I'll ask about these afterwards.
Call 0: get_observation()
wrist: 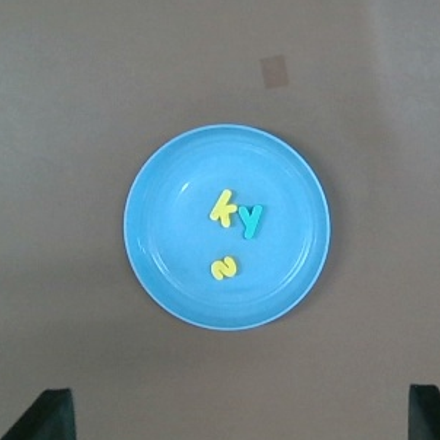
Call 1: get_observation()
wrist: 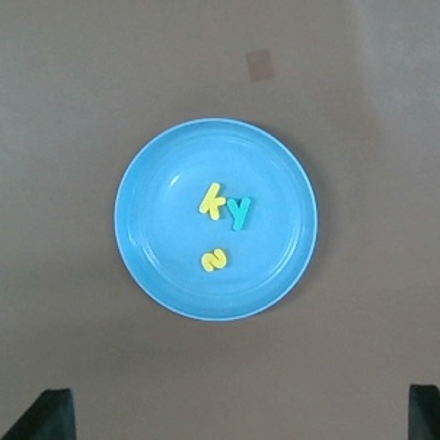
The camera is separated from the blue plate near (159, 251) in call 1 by 57cm.
